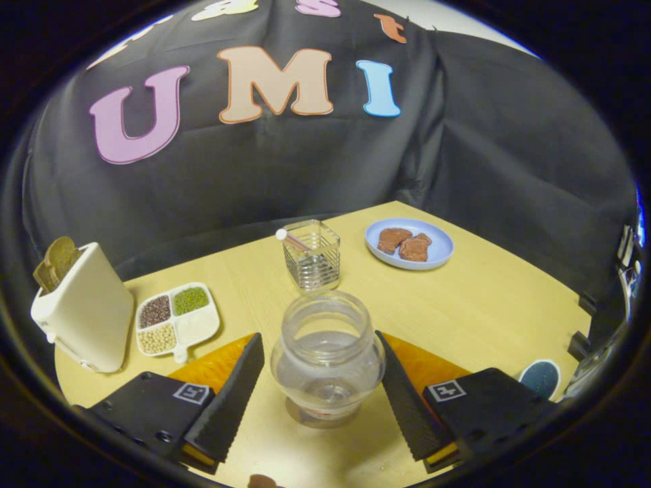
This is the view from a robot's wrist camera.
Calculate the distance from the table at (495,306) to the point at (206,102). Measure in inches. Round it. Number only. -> 30
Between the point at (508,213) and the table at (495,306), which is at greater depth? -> point at (508,213)
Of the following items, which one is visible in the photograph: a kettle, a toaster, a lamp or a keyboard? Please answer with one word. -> Toaster
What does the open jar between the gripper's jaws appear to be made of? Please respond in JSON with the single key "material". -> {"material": "clear glass or plastic"}
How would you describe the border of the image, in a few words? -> Dark, with a rounded fisheye vignette.
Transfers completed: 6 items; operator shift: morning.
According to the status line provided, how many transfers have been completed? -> A total of 6 items have been transferred.
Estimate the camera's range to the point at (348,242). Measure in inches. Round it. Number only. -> 19
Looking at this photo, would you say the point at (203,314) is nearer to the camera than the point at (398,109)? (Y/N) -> Y
